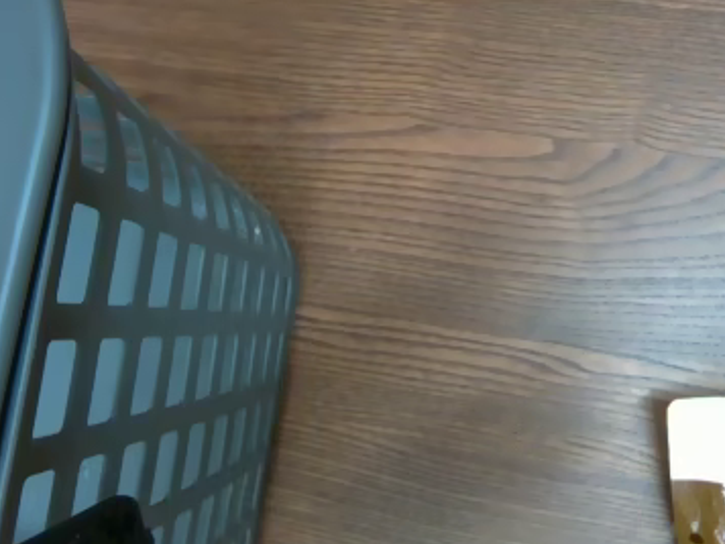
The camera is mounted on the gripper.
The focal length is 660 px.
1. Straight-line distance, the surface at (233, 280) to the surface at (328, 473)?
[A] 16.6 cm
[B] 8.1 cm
[A]
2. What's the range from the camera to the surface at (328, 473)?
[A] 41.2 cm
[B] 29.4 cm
[A]
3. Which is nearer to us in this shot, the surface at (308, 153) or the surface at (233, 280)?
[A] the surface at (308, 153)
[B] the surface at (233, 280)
[B]
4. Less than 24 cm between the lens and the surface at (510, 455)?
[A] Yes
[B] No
[B]
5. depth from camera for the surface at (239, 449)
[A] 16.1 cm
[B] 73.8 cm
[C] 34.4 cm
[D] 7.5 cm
[C]
